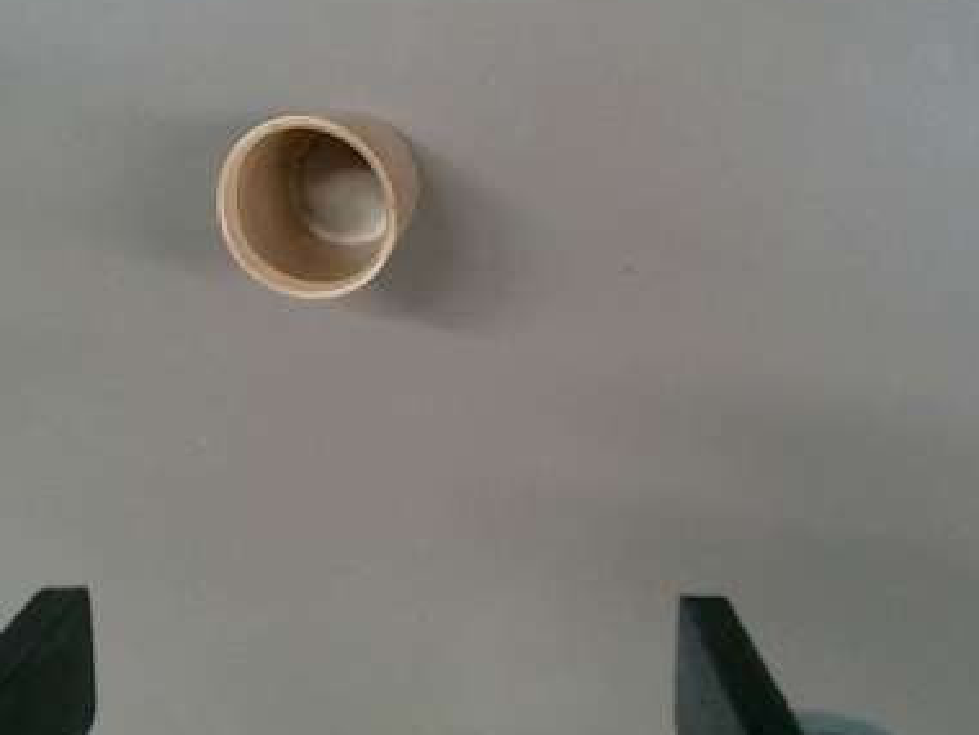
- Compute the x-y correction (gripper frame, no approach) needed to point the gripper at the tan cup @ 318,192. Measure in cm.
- left 6.4 cm, up 4.8 cm
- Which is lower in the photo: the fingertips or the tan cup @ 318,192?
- the fingertips
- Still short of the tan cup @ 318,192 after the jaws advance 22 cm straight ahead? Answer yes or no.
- yes
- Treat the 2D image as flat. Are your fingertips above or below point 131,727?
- above
